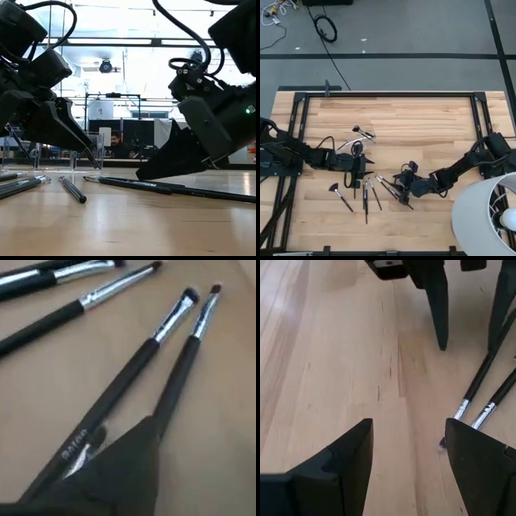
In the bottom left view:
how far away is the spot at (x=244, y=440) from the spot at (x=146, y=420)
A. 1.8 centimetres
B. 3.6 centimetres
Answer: B. 3.6 centimetres
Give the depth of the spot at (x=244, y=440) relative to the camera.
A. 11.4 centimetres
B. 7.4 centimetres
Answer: A. 11.4 centimetres
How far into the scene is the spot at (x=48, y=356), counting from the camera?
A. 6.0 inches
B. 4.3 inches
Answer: A. 6.0 inches
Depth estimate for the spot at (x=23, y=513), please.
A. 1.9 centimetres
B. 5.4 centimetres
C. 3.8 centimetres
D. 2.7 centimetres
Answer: C. 3.8 centimetres
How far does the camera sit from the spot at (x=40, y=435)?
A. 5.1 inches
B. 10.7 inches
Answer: A. 5.1 inches
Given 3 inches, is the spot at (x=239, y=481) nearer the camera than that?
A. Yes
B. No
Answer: B. No
